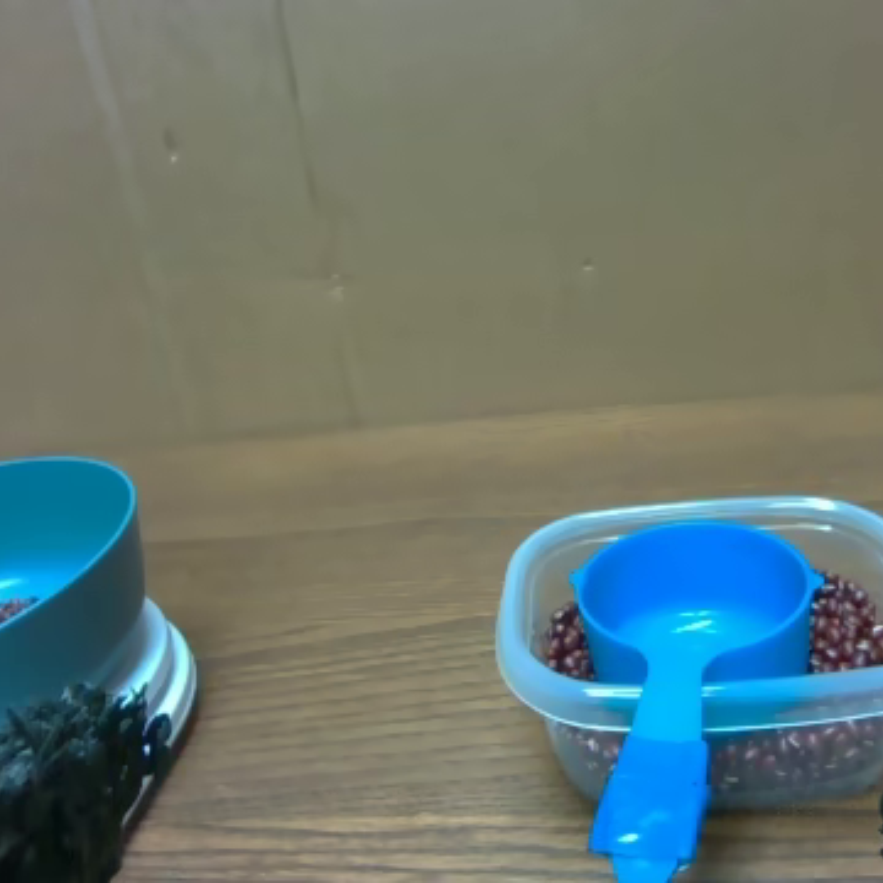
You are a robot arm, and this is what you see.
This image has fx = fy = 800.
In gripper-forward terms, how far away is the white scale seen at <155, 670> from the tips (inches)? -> 7.7 inches
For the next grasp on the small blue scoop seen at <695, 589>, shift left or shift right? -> right
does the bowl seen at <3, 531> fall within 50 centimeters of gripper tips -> yes
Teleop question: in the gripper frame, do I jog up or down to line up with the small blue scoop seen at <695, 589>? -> down
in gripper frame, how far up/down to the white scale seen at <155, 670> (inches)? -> 6.4 inches down
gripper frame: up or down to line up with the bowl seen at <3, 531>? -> down
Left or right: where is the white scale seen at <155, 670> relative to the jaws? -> left
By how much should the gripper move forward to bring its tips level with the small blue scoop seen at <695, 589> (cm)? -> 21.1 centimeters
